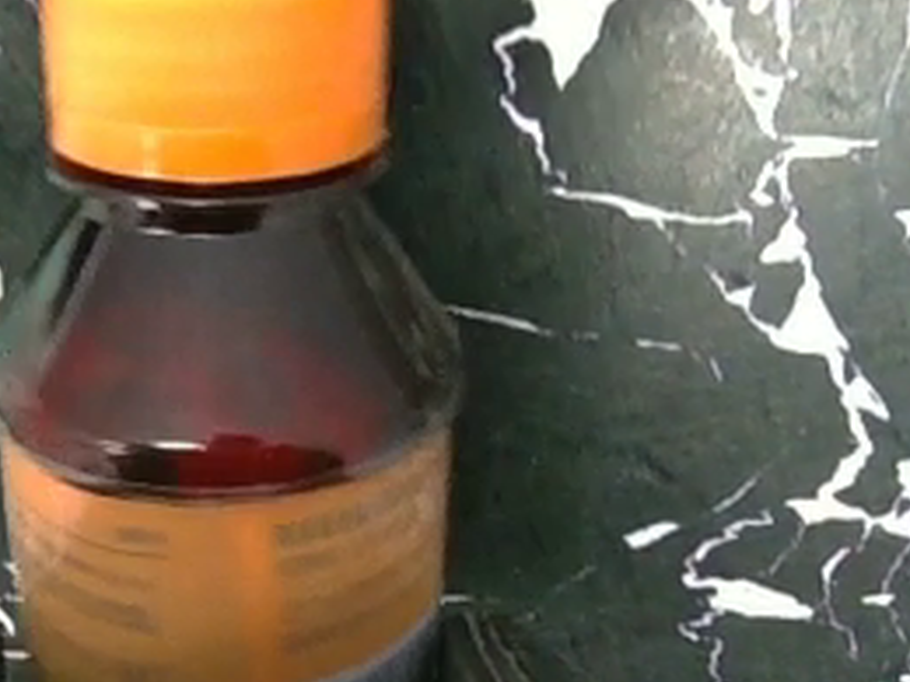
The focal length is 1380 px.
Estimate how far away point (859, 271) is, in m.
0.15
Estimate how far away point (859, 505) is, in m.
0.16
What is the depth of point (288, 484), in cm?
11.7
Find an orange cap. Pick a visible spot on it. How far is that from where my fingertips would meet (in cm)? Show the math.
Where the fingertips would meet: pixel (218, 636), depth ≈ 14.9 cm
Orange cap: pixel (208, 47), depth ≈ 10.5 cm
Forward = object depth - fingertip depth = 10.5 - 14.9 = -4.4 cm
Right of the fingertips ≈ 0.2 cm
Down from the fingertips ≈ -5.0 cm
Total distance = sqrt(forward^2 + right^2 + down^2) = sqrt((-4.4)^2 + 0.2^2 + (-5.0)^2) = 6.7 cm
